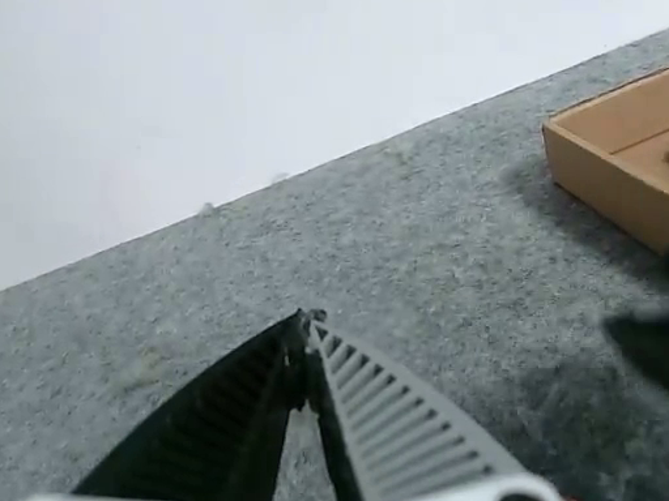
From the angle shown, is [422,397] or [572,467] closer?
[422,397]

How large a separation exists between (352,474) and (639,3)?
0.506 m

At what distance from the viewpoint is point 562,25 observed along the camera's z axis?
46.5cm

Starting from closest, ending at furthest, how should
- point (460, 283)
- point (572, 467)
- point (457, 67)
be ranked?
1. point (572, 467)
2. point (460, 283)
3. point (457, 67)

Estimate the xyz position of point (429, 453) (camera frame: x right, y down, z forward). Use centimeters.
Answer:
(1.4, 3.0, 8.9)

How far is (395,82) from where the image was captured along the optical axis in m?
0.458

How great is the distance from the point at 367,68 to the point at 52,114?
231 millimetres

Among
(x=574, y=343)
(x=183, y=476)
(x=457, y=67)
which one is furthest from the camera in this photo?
(x=457, y=67)

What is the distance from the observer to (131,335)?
36.5 centimetres

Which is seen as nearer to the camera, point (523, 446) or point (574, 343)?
point (523, 446)

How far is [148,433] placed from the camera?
93 mm

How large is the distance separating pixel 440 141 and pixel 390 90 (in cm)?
5.8

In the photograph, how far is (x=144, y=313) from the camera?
38.0 centimetres

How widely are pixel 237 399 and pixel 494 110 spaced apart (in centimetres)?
40.9

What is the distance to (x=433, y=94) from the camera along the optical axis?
1.544 ft

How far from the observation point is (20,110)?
41.0cm

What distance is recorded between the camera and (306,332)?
12.7 cm

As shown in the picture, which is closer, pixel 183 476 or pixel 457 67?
pixel 183 476

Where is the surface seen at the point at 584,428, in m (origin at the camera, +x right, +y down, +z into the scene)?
(0.095, 0.068, 0.227)

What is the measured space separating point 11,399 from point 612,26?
1.671 feet

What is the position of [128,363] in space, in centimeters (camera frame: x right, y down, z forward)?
(-11.9, 6.6, 34.3)

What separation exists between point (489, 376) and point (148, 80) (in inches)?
12.19

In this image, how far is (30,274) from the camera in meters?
0.474
